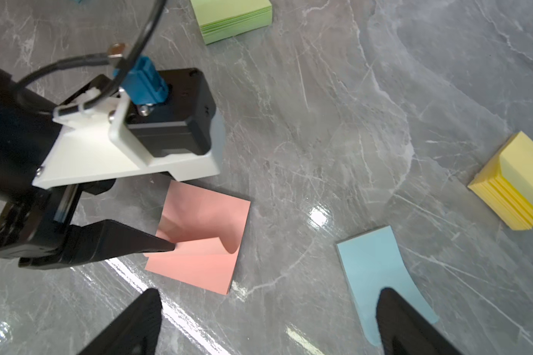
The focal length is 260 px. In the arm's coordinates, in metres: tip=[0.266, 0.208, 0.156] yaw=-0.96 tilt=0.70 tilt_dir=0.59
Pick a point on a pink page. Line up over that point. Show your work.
Pink page: at (204, 217)
Going straight down, the gripper lands at: (268, 254)
Error right in the image ≈ -0.059 m
Error up in the image ≈ 0.030 m
Image right, in the arm's axes = (cos(yaw), sin(yaw)) = (cos(-0.96), sin(-0.96)) = (0.574, -0.819)
Image up, in the arm's axes = (-sin(yaw), cos(yaw)) = (0.819, 0.574)
Move = error right × image right + error up × image up = -0.059 × (0.574, -0.819) + 0.030 × (0.819, 0.574) = (-0.009, 0.066) m
Goal = tip + move = (0.266, 0.208) + (-0.009, 0.066) = (0.257, 0.274) m
Length of the move = √((-0.009)² + 0.066²) = 0.067 m
Lined up already (within 0.02 m)? 0.067 ≥ 0.02, so no
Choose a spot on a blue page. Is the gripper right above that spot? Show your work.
Blue page: at (375, 269)
Going straight down, the gripper lands at: (268, 254)
Error right in the image ≈ 0.094 m
Error up in the image ≈ -0.011 m
Image right, in the arm's axes = (cos(yaw), sin(yaw)) = (cos(-0.96), sin(-0.96)) = (0.574, -0.819)
Image up, in the arm's axes = (-sin(yaw), cos(yaw)) = (0.819, 0.574)
Move = error right × image right + error up × image up = 0.094 × (0.574, -0.819) + (-0.011) × (0.819, 0.574) = (0.045, -0.083) m
Goal = tip + move = (0.266, 0.208) + (0.045, -0.083) = (0.311, 0.125) m
Length of the move = √(0.045² + (-0.083)²) = 0.094 m
Lined up (within 0.02 m)? 0.094 ≥ 0.02, so no
